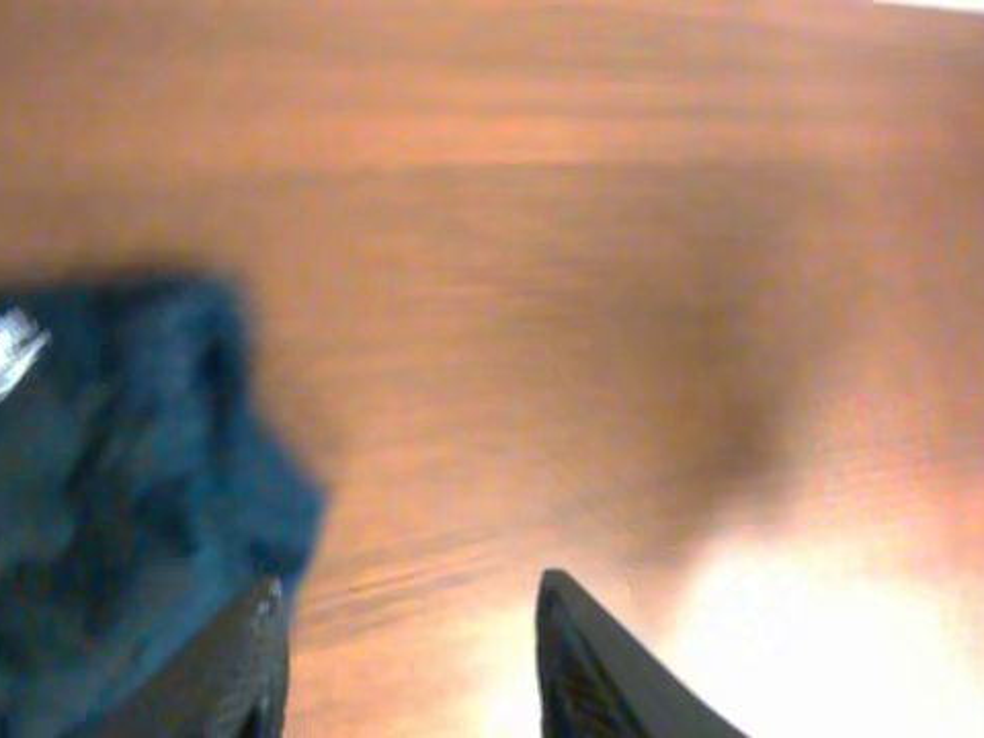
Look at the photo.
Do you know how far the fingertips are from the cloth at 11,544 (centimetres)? 26.5 centimeters
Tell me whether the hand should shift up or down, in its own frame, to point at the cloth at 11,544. down
